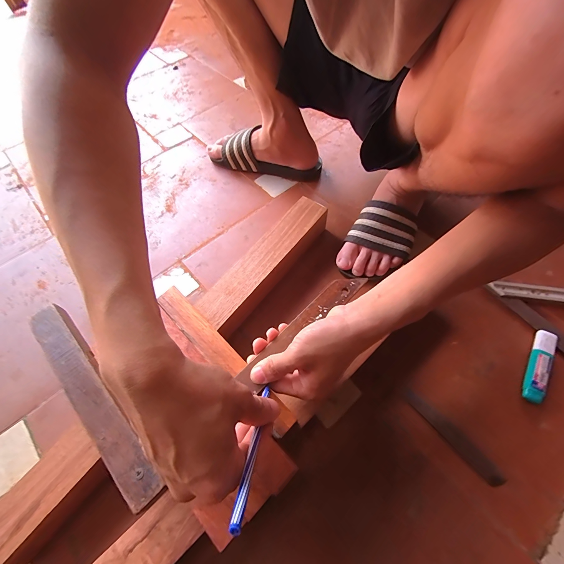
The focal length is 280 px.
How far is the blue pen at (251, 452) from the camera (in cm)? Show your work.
Opposite edges: (266, 386), (232, 536)
True size across the view ~ 12.5 cm
Size in pixels = sqrt((266 - 232)**2 + (536 - 386)**2) = 154 px
Distance from the camera = focal length * true size / size in pixels = 280 * 12.5 / 154 = 22.7 cm
